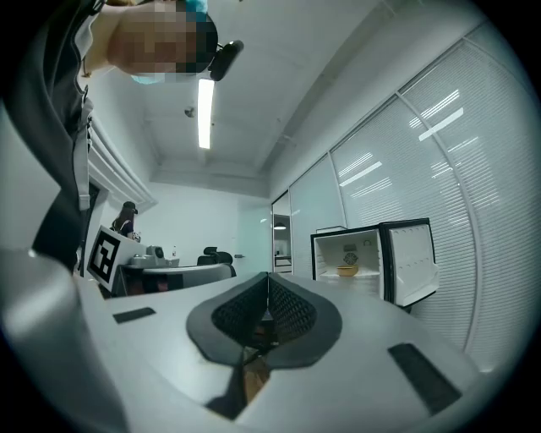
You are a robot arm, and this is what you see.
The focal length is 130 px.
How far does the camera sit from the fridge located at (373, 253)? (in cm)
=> 68.7 cm.
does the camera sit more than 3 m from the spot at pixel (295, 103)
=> No.
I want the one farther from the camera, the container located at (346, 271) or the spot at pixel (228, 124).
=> The spot at pixel (228, 124).
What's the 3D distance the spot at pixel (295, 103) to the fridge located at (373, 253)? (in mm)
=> 2350 mm.
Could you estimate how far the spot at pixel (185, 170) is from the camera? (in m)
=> 2.675 m.
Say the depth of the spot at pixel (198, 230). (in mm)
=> 2443 mm.
